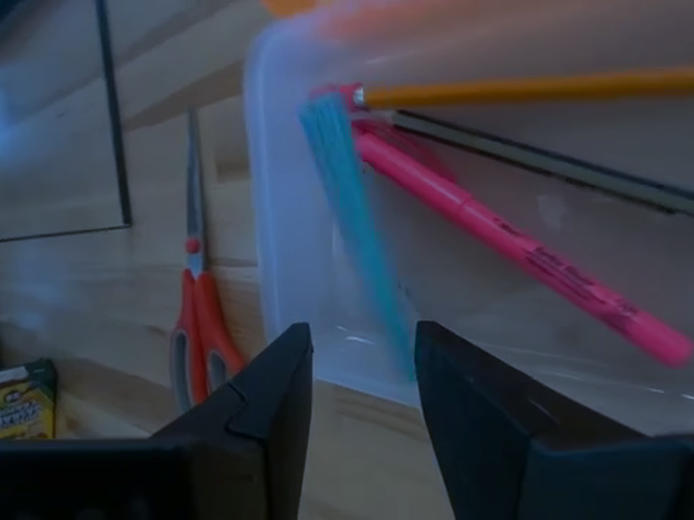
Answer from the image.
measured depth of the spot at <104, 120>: 0.33m.
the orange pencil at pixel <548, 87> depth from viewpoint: 0.15m.
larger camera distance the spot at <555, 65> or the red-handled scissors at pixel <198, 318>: The red-handled scissors at pixel <198, 318>.
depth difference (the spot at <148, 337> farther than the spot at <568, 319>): 0.18m.
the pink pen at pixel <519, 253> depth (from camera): 0.14m.
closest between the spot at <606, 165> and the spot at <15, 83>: The spot at <606, 165>.
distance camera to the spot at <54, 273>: 0.43m.
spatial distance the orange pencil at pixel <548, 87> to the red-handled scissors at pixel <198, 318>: 0.22m.
